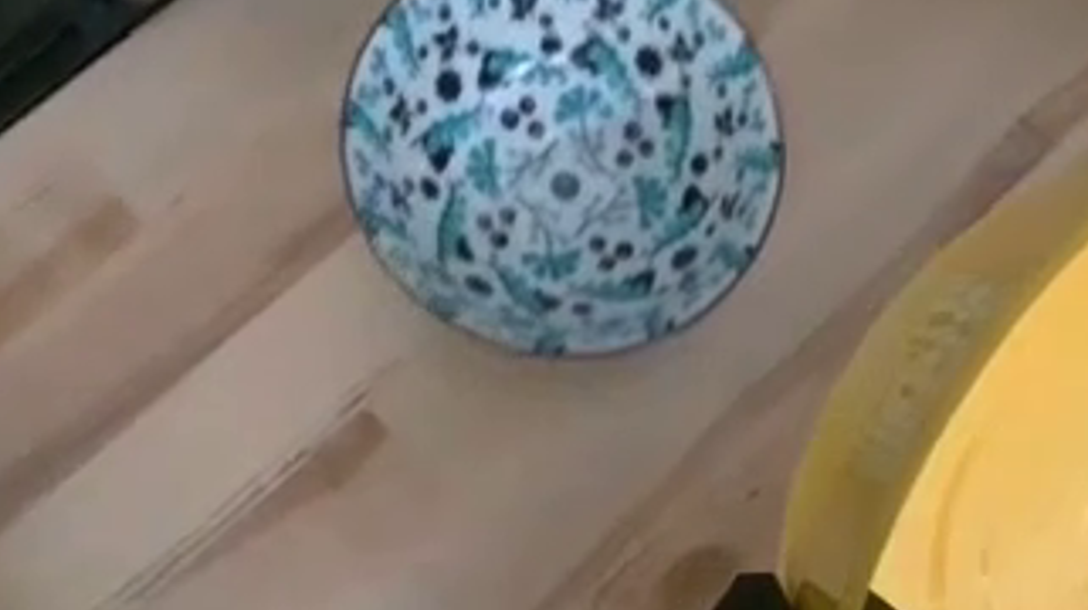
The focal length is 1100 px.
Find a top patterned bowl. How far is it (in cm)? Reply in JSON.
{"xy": [560, 133], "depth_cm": 35.6}
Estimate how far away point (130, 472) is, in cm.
34.1
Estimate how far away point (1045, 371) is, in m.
0.131
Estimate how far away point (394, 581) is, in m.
0.347
